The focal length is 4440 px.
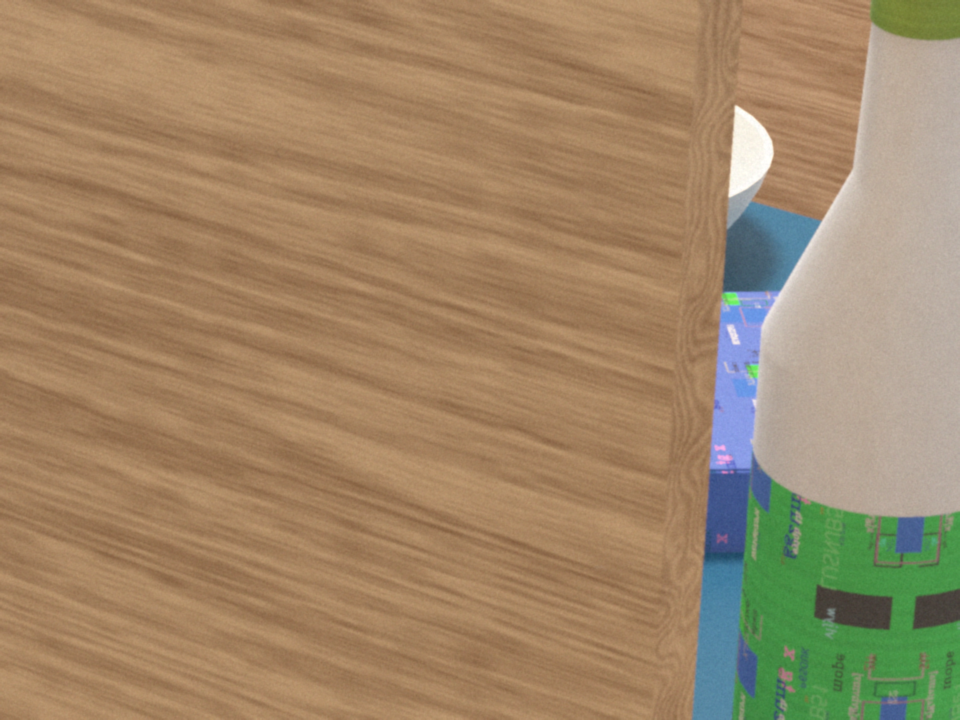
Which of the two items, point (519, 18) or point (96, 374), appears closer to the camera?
point (519, 18)

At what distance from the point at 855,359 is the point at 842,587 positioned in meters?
0.070

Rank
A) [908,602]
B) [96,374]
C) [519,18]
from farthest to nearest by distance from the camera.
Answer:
[908,602], [96,374], [519,18]

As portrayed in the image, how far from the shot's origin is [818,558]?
125.2cm

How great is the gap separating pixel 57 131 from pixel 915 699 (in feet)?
1.214

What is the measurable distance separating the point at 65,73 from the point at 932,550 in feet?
1.145

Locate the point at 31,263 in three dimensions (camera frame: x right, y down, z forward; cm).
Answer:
(-10.4, -2.2, 102.9)

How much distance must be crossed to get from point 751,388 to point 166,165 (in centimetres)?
59.7

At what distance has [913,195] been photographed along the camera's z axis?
1219 millimetres

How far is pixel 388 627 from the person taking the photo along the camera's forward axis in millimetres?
1013

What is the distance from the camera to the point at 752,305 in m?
1.628

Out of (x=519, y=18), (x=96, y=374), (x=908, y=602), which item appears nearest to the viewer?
(x=519, y=18)

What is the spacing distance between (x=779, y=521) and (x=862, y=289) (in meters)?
0.076

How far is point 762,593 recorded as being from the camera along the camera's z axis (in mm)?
1274

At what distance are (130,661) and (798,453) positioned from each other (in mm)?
256

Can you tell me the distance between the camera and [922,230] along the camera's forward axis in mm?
1220

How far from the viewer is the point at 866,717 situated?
4.162 feet

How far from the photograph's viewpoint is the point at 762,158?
1720 mm

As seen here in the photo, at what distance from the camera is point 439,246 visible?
96.4cm

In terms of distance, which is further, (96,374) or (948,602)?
(948,602)

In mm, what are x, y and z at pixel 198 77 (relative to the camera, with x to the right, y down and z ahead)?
(-62, -62, 982)

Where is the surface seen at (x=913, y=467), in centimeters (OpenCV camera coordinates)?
(12.0, 3.0, 123.2)
